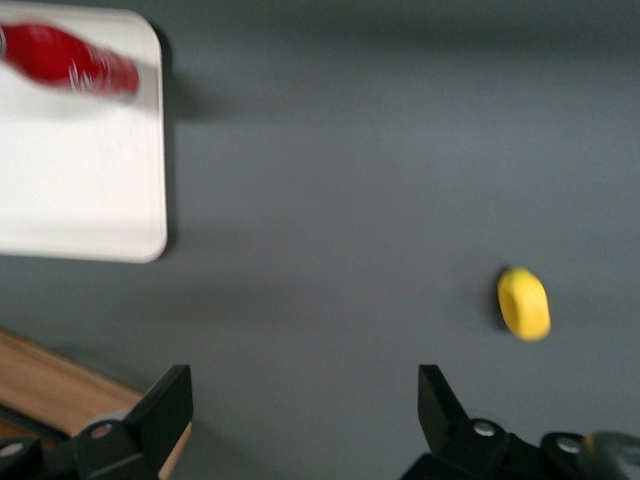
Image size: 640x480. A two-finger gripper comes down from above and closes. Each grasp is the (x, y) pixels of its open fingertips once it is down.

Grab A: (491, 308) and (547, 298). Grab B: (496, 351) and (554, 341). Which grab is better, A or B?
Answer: A

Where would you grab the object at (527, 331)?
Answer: [[485, 308], [553, 296]]

